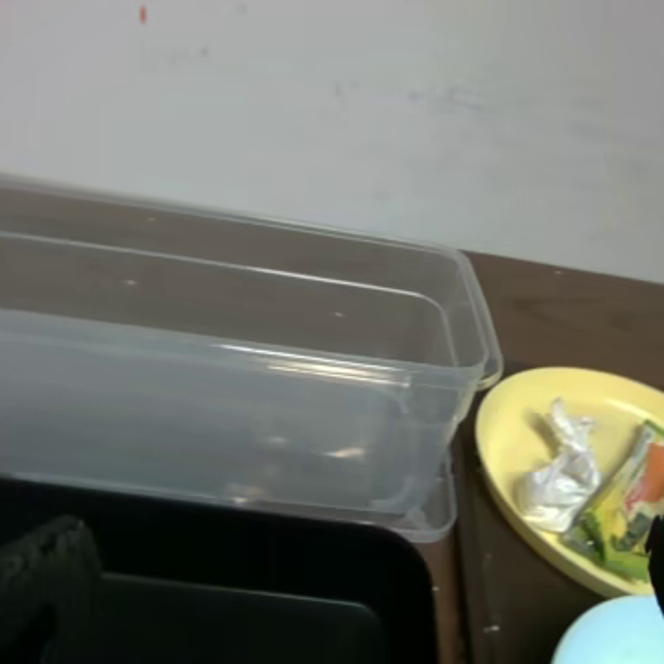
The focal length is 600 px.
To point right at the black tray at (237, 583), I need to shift 5.7 cm left and 13.9 cm down.
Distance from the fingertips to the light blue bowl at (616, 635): 18.4 cm.
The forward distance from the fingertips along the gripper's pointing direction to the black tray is 11.4 cm.
